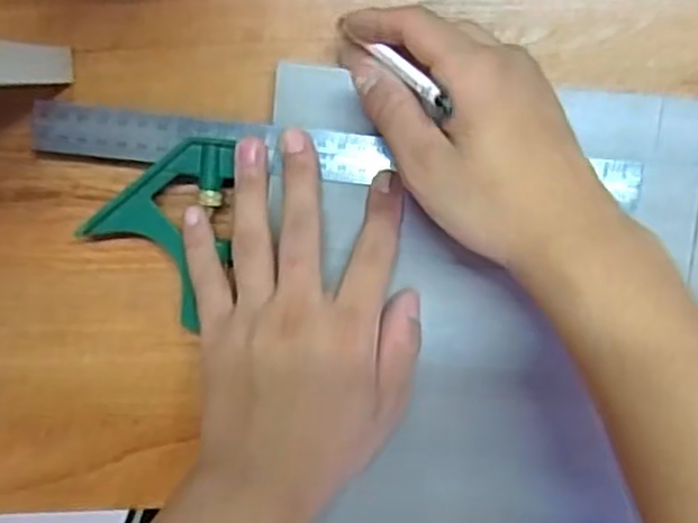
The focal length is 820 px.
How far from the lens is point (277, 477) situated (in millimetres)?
374

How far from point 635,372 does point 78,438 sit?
31.3cm

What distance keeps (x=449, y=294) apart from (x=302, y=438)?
106 millimetres

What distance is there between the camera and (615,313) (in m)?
0.30

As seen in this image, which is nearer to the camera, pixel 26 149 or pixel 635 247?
pixel 635 247

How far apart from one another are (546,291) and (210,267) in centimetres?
17.0

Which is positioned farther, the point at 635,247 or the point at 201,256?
the point at 201,256

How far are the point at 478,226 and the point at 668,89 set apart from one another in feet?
0.51

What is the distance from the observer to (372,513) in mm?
451

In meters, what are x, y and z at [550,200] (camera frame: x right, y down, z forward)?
(0.081, -0.025, 0.324)

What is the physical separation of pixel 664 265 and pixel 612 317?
3.7cm

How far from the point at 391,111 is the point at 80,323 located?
0.22 m

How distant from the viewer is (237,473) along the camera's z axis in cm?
37.4

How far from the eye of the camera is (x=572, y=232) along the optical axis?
12.59 inches

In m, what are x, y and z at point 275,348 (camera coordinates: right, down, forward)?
(-0.032, 0.039, 0.387)

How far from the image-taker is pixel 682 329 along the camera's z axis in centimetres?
30.1

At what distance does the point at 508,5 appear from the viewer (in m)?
0.41

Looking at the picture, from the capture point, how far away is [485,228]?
1.081ft

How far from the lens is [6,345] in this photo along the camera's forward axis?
0.47 metres

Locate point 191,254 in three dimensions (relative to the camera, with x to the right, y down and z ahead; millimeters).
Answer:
(-76, -5, 414)
